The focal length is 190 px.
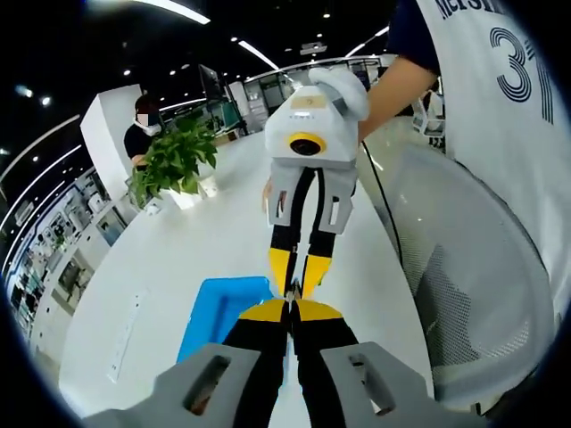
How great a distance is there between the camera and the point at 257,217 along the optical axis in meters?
0.492

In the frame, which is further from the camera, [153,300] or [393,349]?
[153,300]

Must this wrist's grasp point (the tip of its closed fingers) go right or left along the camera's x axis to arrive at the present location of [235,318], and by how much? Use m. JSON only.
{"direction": "left", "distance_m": 0.092}

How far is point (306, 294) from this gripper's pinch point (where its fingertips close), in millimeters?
45

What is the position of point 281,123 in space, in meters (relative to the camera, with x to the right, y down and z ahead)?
(-0.005, -0.062, 0.117)

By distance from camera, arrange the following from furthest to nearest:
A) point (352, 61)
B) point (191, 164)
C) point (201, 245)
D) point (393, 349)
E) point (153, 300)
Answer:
1. point (352, 61)
2. point (191, 164)
3. point (201, 245)
4. point (153, 300)
5. point (393, 349)

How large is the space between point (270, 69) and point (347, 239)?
244.55 inches

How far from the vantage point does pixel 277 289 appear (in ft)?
0.987

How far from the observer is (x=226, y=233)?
471mm

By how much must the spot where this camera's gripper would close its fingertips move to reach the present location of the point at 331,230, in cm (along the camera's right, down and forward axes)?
(3.3, -4.6, 4.5)

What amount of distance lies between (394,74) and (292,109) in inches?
7.67

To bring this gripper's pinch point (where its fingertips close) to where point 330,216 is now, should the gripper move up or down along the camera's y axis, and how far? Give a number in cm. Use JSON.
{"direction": "up", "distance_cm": 5.8}

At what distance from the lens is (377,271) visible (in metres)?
0.271

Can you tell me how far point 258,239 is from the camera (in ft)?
1.374

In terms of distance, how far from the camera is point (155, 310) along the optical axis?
30.4cm

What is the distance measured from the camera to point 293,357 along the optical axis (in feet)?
0.657

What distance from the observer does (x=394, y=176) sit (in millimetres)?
347

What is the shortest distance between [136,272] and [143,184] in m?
0.305

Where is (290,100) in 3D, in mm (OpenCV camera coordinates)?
(1, -83, 118)

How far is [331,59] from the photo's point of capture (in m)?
4.206

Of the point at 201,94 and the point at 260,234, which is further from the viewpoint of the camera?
the point at 201,94

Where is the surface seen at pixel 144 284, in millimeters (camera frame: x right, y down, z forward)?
(-393, 189, 378)

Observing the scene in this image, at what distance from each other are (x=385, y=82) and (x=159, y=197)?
77.3 cm

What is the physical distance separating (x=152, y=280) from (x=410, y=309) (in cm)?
57.3

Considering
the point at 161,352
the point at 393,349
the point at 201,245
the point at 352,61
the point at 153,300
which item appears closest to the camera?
the point at 393,349

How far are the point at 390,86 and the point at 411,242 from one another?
0.254 metres

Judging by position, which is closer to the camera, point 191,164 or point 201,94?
point 191,164
